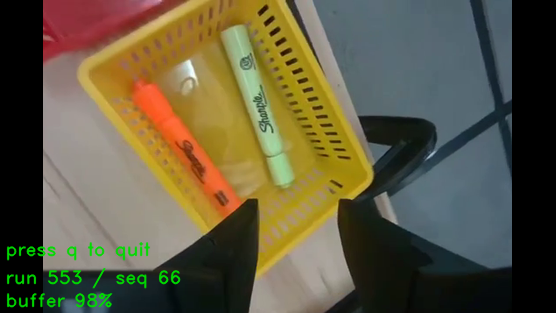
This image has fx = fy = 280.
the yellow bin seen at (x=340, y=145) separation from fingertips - 10 cm
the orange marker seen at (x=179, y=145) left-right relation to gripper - Left
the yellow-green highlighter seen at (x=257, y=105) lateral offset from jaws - Left by 2 cm
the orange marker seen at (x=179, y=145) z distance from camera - 19 cm
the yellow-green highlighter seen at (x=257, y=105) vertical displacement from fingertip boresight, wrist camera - Up by 2 cm
